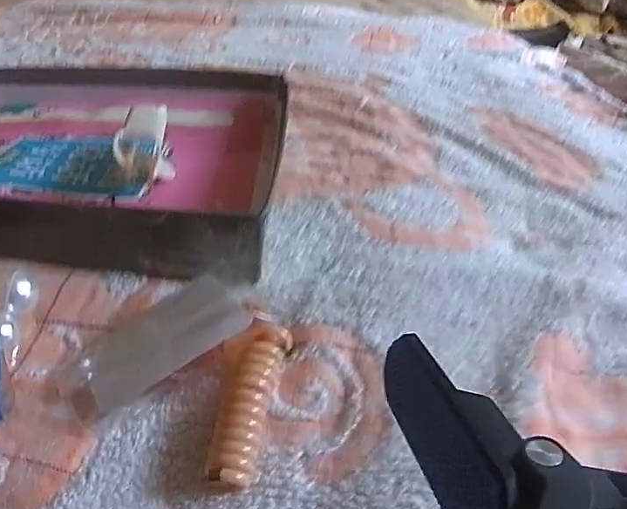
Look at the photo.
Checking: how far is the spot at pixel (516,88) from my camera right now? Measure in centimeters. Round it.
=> 56 cm.
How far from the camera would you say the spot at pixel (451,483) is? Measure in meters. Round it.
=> 0.09 m.
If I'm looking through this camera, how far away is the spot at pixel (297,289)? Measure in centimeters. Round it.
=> 26 cm.
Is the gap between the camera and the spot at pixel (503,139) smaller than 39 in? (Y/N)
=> Y.
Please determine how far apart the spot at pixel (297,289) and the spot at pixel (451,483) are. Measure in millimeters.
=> 174 mm.
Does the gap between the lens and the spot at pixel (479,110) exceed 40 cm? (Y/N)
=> Y.
